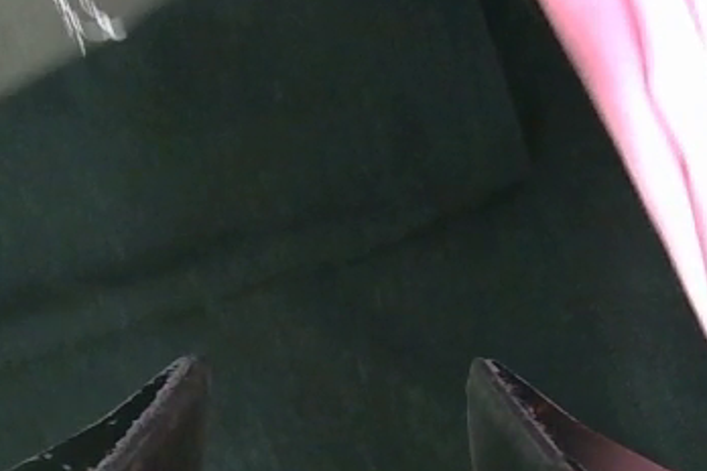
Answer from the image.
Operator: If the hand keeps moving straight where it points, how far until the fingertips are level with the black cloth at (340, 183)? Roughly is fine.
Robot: 2 in.
